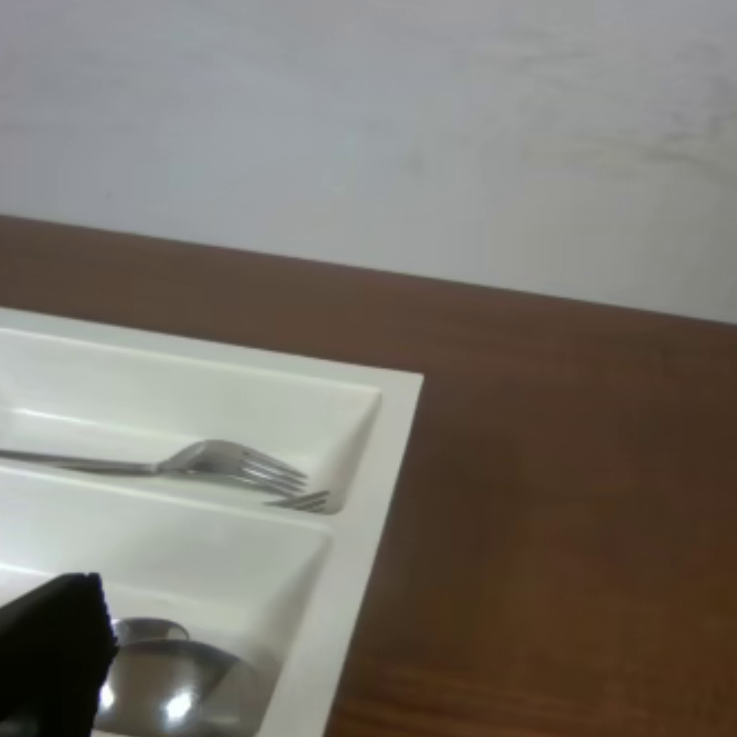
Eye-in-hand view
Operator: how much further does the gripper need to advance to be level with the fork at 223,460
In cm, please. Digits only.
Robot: 23.3
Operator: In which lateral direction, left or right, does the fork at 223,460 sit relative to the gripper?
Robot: left
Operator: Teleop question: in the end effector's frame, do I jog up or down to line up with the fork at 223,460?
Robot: down
